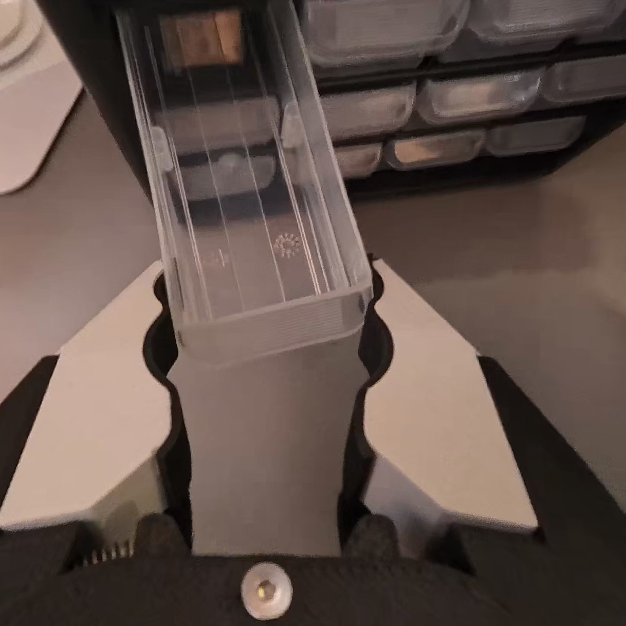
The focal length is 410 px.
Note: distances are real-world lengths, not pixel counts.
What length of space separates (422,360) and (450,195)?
0.23 metres

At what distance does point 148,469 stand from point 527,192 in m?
0.32

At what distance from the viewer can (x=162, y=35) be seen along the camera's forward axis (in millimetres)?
137

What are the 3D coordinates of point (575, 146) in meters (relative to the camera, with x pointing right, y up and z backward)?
(0.157, 0.102, -0.268)

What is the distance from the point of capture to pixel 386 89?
0.18 metres

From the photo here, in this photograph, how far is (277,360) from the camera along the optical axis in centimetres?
26.2

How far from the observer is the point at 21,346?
0.780 ft

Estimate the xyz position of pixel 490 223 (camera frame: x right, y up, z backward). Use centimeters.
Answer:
(11.9, 6.2, -29.9)

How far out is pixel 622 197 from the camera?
0.32 m

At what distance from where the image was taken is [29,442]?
67mm

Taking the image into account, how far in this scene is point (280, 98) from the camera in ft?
0.47

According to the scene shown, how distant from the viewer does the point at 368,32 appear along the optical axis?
0.14 m

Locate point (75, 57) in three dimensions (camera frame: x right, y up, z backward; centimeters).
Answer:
(-7.1, 7.6, -11.4)

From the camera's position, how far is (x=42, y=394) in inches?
2.97
